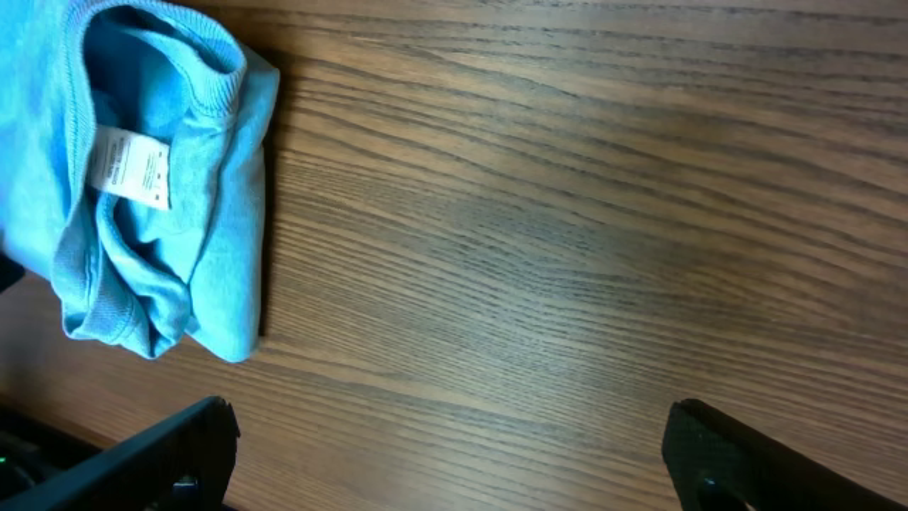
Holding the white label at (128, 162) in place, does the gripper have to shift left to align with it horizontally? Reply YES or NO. YES
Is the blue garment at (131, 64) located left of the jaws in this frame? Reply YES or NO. YES
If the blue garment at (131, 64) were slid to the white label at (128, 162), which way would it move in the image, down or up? Down
